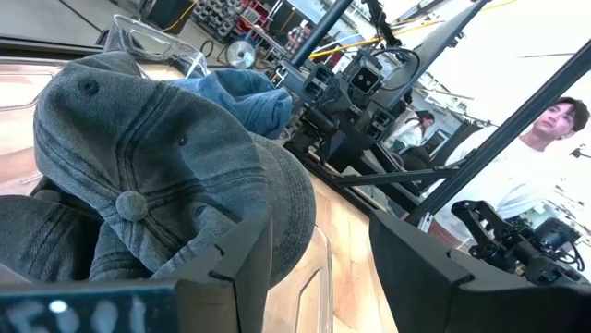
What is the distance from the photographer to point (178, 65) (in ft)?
2.07

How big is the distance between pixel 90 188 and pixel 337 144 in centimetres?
95.8

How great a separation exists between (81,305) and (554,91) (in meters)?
0.82

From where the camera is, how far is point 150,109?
6.97 inches

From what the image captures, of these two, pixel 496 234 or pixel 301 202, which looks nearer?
pixel 301 202

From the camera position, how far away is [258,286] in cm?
7.7

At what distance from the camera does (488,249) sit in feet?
2.56

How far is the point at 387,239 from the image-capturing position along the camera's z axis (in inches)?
3.54

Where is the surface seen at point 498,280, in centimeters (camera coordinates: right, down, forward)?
(4.1, 2.3, 6.1)

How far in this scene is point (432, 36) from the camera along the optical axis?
102.6cm

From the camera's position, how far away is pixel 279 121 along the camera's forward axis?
402 millimetres

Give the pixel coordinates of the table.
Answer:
(348, 242)

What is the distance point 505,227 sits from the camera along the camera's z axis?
79.0cm

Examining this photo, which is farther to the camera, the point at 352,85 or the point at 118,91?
the point at 352,85

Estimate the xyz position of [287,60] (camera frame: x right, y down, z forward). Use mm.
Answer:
(-36, -380, 1046)

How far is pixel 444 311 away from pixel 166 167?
18.0 centimetres

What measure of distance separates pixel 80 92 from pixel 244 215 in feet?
0.37

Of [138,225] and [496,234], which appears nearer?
[138,225]
